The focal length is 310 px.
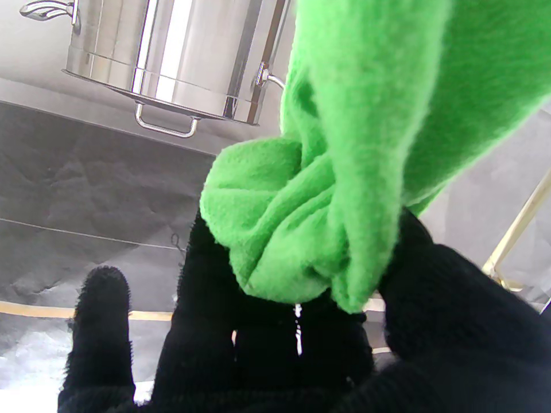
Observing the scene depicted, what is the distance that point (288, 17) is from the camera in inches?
18.59

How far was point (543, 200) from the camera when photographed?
0.40 meters

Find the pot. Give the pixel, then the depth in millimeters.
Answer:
(170, 52), 442 millimeters

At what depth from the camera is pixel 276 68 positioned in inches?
19.24

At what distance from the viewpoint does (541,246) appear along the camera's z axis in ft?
3.30

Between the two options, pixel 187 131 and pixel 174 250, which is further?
pixel 174 250

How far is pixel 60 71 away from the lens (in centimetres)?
41.0

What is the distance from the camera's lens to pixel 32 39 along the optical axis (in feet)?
1.28

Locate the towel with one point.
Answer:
(336, 172)

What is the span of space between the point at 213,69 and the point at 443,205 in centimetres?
58.4

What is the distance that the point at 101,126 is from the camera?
442mm

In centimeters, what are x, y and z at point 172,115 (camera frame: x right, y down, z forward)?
(-15.6, -13.7, 46.5)

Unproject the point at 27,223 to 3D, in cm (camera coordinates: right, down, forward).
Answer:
(-37.2, 2.5, 44.7)

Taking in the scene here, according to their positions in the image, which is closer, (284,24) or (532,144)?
(284,24)

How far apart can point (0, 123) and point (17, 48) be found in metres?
0.10

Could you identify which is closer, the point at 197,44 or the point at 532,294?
the point at 197,44

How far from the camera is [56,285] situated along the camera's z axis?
19.03 inches

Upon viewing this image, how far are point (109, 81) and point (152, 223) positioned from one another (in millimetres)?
220

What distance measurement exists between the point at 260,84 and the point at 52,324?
52.2 cm
